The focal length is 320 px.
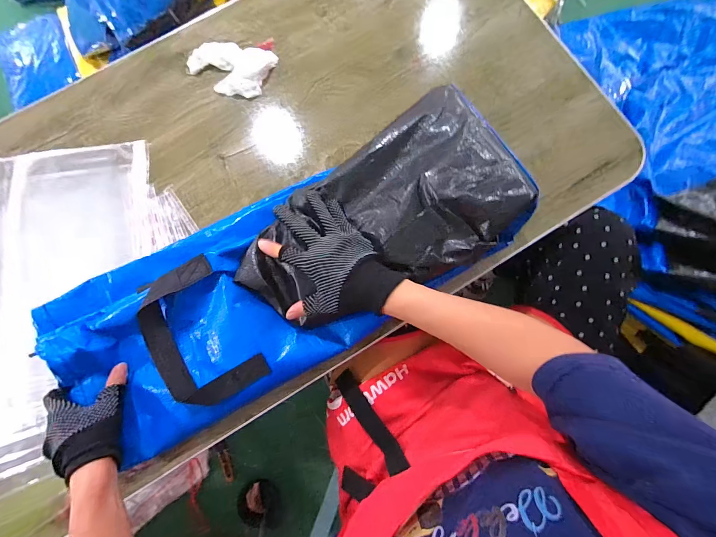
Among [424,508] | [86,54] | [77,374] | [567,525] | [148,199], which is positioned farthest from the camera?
[86,54]

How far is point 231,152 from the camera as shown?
1.640 ft

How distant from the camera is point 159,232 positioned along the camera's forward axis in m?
0.477

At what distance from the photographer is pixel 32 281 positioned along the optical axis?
1.576ft

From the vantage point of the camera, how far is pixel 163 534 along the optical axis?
81.5 centimetres

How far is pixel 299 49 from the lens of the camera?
0.534 metres

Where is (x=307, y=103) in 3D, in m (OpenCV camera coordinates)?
(-0.080, -0.263, 0.521)

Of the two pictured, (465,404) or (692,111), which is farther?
(692,111)

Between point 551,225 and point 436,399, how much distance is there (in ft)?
1.017

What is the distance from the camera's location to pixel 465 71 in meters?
0.526

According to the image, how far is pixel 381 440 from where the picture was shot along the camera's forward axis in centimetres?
44.7

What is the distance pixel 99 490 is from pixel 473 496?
369mm

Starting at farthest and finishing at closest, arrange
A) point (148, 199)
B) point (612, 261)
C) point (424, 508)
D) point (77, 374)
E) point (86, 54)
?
point (86, 54), point (148, 199), point (612, 261), point (77, 374), point (424, 508)

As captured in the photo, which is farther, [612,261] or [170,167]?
[170,167]

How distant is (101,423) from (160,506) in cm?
66.1

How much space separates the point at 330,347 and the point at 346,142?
1.016 ft

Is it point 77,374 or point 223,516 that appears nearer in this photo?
point 77,374

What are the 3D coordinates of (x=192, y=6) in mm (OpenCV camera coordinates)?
(-383, -605, 758)

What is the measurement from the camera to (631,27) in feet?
3.270

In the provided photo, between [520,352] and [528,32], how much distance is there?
537 mm

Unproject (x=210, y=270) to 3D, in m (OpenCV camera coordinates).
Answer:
(-0.182, 0.002, 0.402)

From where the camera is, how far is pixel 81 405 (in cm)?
38.4

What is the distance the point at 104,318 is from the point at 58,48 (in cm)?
108.5
